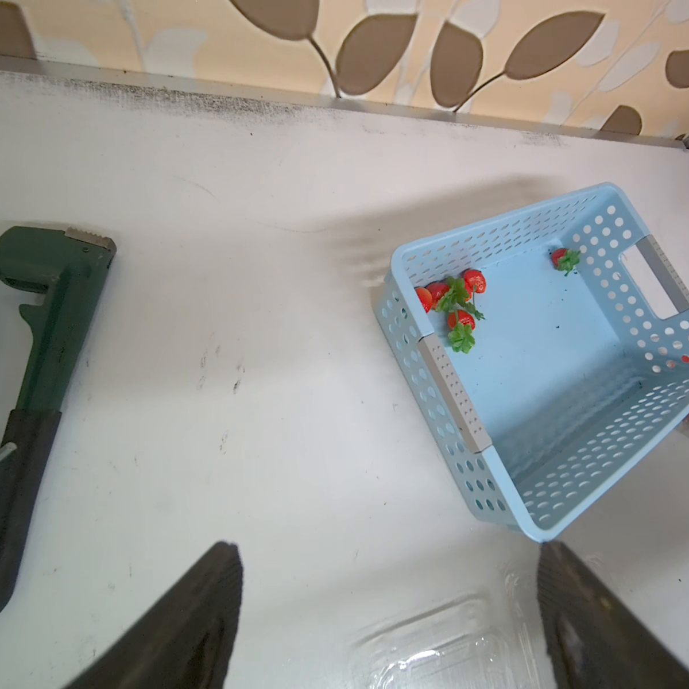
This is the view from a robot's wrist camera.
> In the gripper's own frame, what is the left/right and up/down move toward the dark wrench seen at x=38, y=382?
The gripper should go 21.7 cm to the left and 3.9 cm down.
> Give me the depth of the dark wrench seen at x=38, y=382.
Looks like 23.6 cm.
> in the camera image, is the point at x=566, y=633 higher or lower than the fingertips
In the camera image, the point at x=566, y=633 appears lower than the fingertips.
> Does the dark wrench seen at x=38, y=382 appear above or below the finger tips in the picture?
The dark wrench seen at x=38, y=382 appears above the finger tips in the picture.
